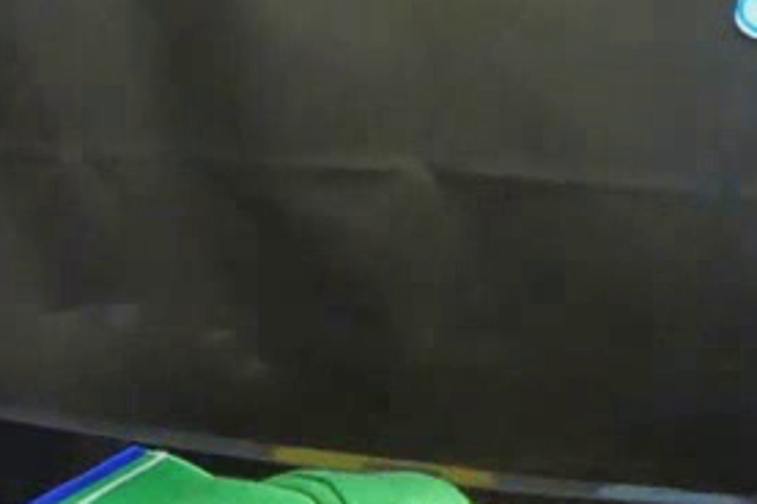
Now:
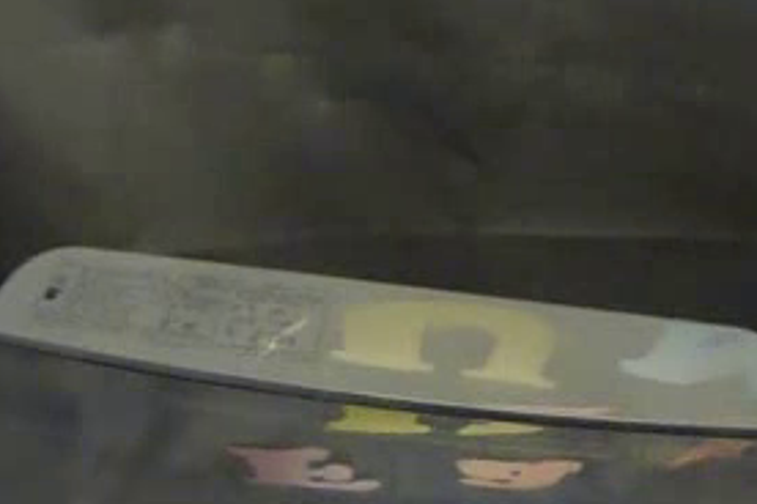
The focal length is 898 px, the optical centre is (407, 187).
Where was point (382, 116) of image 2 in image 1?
[307, 375]
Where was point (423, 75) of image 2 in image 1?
[345, 343]
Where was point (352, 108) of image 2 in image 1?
[281, 369]
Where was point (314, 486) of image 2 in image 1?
out of view
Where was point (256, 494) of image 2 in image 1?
out of view
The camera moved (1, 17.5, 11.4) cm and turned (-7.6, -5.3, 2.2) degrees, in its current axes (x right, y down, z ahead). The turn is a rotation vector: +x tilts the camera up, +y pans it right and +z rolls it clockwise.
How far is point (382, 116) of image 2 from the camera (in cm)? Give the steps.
Same point in image 1: (307, 375)
Lens distortion: too large to triangulate
Depth by eye ≈ 80.7 cm
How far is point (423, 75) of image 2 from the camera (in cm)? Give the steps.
Same point in image 1: (345, 343)
Lens distortion: too large to triangulate
Depth by eye ≈ 79.4 cm
